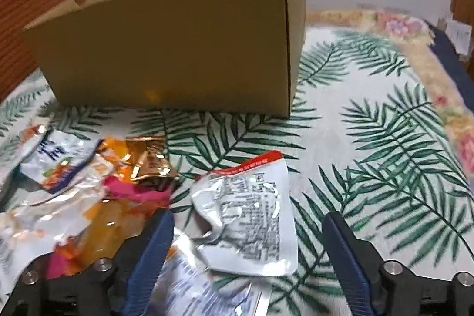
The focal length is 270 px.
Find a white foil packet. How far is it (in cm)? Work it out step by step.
Location: (243, 202)
Edges: (208, 222), (292, 211)
Apparent span = √((292 - 208)² + (222 - 211)²) = 85 px
Actual span ≈ 5.2 cm
Distance from the camera = focal length · actual span / apparent span = 270 · 5.2 / 85 = 16.5 cm
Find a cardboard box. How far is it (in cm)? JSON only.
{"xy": [210, 33], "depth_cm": 18.5}
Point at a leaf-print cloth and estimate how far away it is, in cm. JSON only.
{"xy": [364, 142], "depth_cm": 20.2}
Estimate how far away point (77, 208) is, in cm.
16.0
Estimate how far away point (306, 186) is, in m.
0.18
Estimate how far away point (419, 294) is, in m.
0.06
